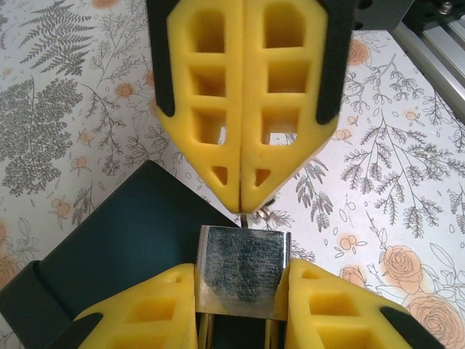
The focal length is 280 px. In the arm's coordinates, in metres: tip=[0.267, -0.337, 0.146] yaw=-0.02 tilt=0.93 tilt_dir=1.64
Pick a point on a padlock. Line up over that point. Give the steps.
Padlock: pixel (243, 262)
Where the gripper would land: (240, 278)
Offset right in the image ≈ 0.003 m
Offset up in the image ≈ 0.003 m
Image right, in the arm's axes = (cos(yaw), sin(yaw)) = (cos(-0.02), sin(-0.02)) = (1.000, -0.020)
Image up, in the arm's axes = (-sin(yaw), cos(yaw)) = (0.020, 1.000)
Move = offset right × image right + offset up × image up = 0.003 × (1.000, -0.020) + 0.003 × (0.020, 1.000) = (0.003, 0.003) m
Target = tip + move = (0.267, -0.337) + (0.003, 0.003) = (0.270, -0.334) m
Distance to move = √(0.003² + 0.003²) = 0.004 m
Already lined up (within 0.02 m)? 0.004 < 0.02, so yes
